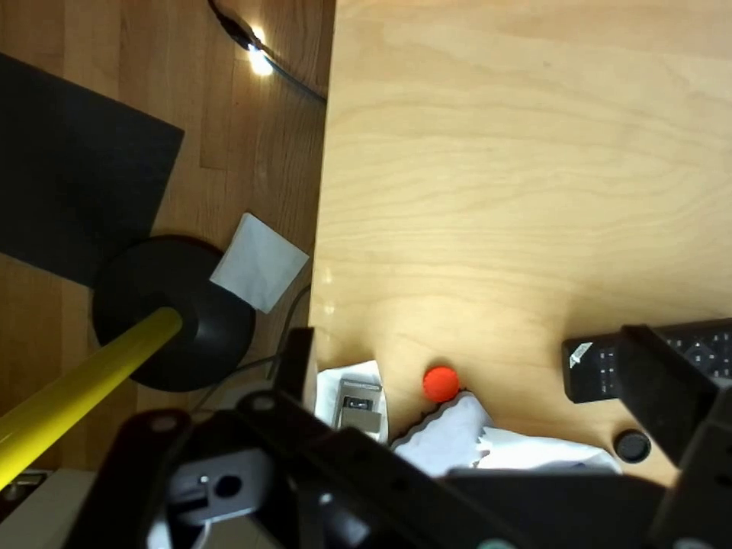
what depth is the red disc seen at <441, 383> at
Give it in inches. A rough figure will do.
19
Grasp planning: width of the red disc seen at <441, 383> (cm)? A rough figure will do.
3
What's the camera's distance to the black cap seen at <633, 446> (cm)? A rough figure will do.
50
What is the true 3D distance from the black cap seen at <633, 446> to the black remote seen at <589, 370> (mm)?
98
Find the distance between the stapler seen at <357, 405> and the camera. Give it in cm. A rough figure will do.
48
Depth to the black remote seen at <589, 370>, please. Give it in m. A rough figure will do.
0.47
